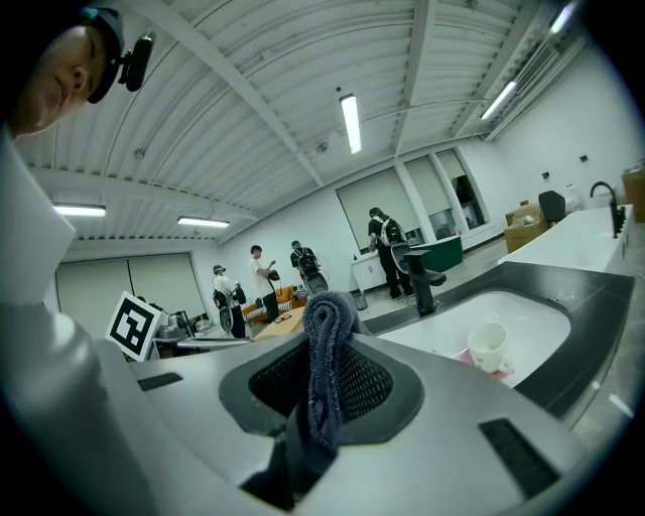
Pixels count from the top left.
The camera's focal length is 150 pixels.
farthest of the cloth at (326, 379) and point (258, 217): Point (258, 217).
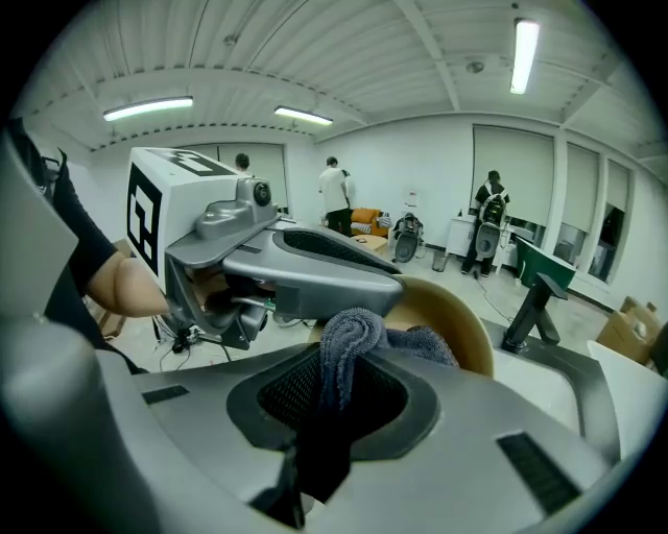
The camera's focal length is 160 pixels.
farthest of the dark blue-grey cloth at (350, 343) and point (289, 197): Point (289, 197).
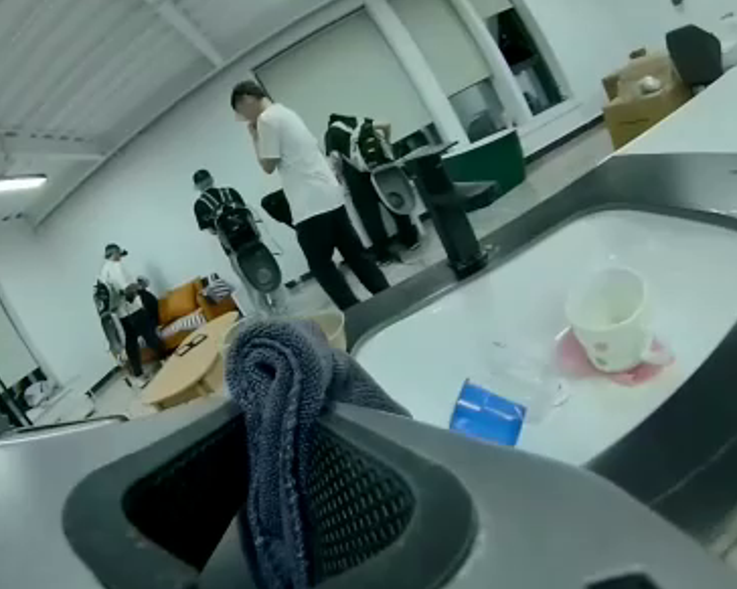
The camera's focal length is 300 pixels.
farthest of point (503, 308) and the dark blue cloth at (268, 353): Point (503, 308).
